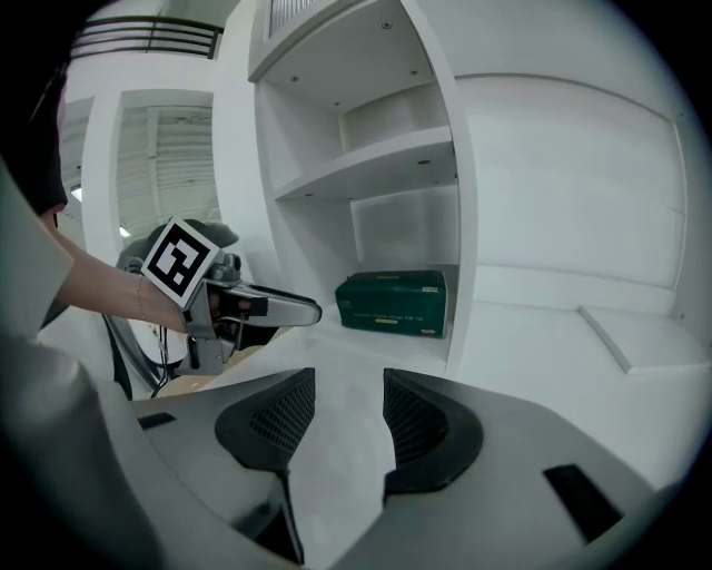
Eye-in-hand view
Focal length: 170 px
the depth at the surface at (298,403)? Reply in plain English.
I'd estimate 77 mm.
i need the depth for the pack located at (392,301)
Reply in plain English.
Estimated at 226 mm.
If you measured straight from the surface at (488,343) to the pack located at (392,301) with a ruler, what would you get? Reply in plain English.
About 168 mm apart.
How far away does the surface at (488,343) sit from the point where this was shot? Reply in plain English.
I'd say 210 mm.
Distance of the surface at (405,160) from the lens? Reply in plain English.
153 mm.
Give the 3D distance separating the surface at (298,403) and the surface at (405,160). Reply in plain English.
Straight line: 227 mm.
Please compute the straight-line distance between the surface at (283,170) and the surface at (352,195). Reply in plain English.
Just about 140 mm.
